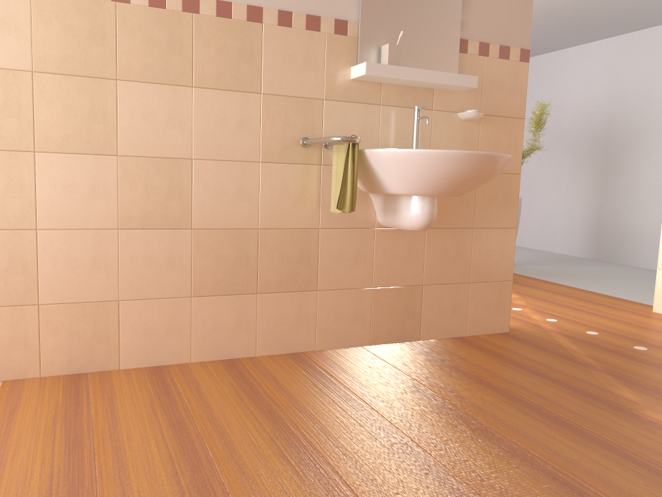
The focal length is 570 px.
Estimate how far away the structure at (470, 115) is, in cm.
262.1
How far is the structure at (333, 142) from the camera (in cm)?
222.8
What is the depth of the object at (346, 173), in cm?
226.2
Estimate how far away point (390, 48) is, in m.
2.353
